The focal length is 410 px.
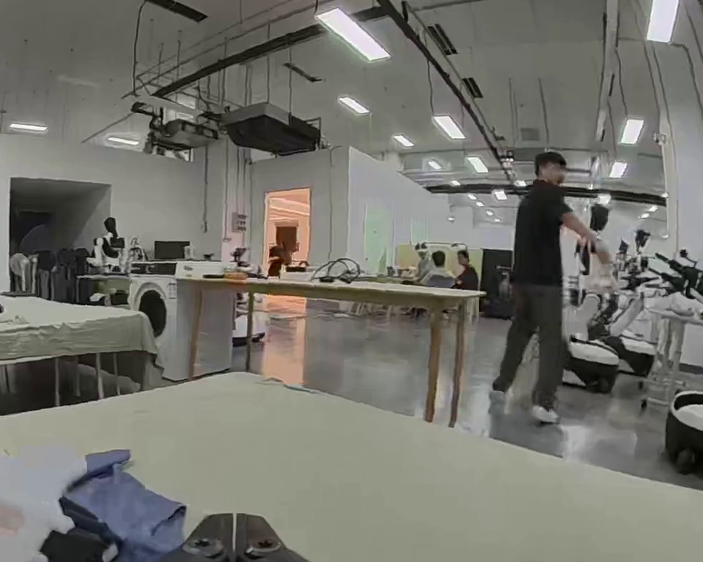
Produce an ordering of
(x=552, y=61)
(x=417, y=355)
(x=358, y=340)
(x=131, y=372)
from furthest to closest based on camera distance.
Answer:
(x=552, y=61) > (x=358, y=340) > (x=417, y=355) > (x=131, y=372)

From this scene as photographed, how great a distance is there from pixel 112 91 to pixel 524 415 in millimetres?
9317

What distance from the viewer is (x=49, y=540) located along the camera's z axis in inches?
7.58

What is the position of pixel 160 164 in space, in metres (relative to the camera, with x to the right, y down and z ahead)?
(-3.576, -2.395, 7.277)

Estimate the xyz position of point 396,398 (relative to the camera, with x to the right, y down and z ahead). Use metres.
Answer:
(0.329, 0.796, 2.784)

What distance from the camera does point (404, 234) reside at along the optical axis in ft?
28.933

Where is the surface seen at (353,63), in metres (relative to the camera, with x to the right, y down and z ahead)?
(0.257, -4.305, 7.606)

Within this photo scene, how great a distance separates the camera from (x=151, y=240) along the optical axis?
22.903ft

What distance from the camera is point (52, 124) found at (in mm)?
6979

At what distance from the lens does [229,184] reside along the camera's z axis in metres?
7.921

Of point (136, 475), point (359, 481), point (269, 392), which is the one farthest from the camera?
point (269, 392)

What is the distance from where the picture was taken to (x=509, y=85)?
790.3 cm

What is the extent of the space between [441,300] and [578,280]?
7.686 ft

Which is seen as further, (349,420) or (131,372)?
(131,372)

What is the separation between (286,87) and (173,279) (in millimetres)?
6667

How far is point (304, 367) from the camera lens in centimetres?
348.6

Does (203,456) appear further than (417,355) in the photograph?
No

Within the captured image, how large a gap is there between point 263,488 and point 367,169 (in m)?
7.605

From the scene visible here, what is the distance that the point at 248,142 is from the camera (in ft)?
23.418

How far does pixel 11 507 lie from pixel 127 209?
25.053 feet

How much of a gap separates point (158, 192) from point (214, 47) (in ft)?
9.701

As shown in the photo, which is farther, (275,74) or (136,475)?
(275,74)

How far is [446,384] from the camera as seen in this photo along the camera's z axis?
3.279m
